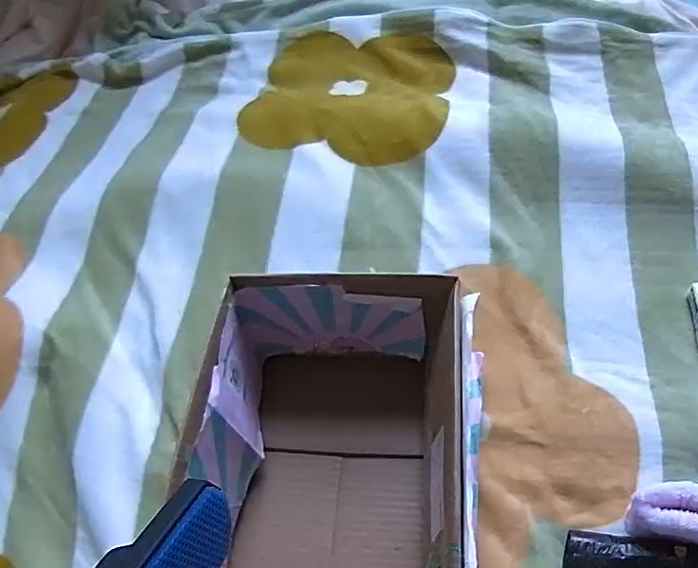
Input: Depth to the spot at (390, 44), please.
a: 71 cm b: 35 cm
Output: a
Input: The spot at (261, 497) is how far from the spot at (79, 389)?
a: 2 cm b: 9 cm c: 19 cm d: 4 cm
Output: c
Input: The spot at (164, 540) or the spot at (264, 354): which one is farther away from the camera?
a: the spot at (264, 354) b: the spot at (164, 540)
Output: a
Input: At what distance from the camera does the spot at (560, 226) appear?
a: 419 cm b: 210 cm c: 105 cm d: 53 cm
Output: d
Input: Estimate the camera's range to the spot at (79, 389).
a: 15 cm b: 47 cm c: 32 cm d: 22 cm
Output: b
